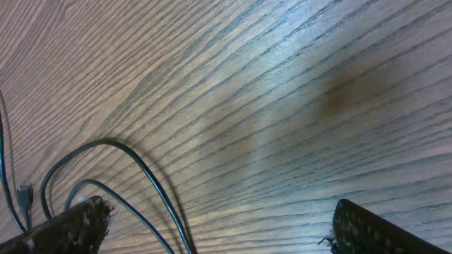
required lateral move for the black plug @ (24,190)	left
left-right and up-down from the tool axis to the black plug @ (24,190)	left by 0.244 meters, down by 0.115 meters
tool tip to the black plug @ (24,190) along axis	0.145 meters
